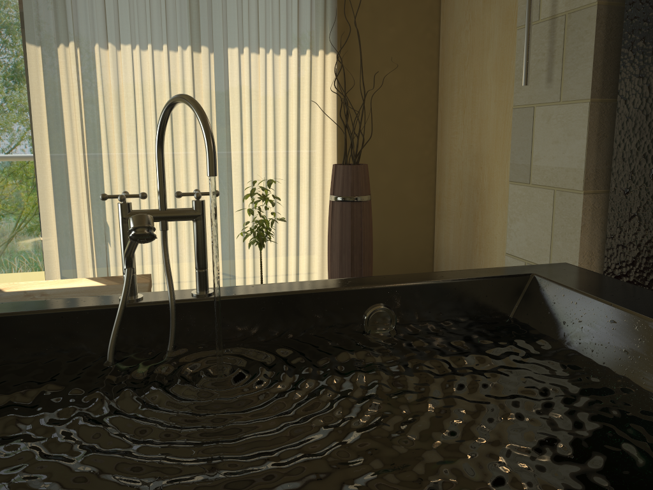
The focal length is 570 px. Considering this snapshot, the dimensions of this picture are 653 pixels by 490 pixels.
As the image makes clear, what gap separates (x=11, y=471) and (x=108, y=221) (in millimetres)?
2643

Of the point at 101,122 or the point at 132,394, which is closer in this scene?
the point at 132,394

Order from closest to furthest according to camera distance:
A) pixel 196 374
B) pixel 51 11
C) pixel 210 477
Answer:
pixel 210 477 < pixel 196 374 < pixel 51 11

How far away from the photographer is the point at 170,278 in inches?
51.2

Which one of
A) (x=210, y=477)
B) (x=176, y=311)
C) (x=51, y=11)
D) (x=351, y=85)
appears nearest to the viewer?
(x=210, y=477)

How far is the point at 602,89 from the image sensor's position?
190 centimetres

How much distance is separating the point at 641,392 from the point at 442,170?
2737 mm

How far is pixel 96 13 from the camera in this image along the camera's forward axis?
122 inches

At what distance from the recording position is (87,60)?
10.3ft

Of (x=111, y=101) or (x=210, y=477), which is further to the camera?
(x=111, y=101)

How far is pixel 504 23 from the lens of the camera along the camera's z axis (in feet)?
9.63

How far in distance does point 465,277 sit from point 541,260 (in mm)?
851

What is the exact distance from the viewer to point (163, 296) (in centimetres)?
133

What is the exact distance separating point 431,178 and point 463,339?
2.56 meters

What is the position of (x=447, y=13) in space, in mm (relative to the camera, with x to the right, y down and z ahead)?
(757, -1398, 3541)

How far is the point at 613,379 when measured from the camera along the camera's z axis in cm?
113

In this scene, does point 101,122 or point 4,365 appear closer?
point 4,365

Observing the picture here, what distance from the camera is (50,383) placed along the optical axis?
1.12 m

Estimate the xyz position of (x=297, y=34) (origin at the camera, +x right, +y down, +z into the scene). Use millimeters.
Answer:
(-175, -1217, 3404)

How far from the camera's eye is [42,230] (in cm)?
322

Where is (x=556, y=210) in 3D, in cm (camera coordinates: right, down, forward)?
(85, -9, 210)

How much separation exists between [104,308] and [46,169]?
225cm

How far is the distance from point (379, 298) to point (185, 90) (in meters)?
2.31
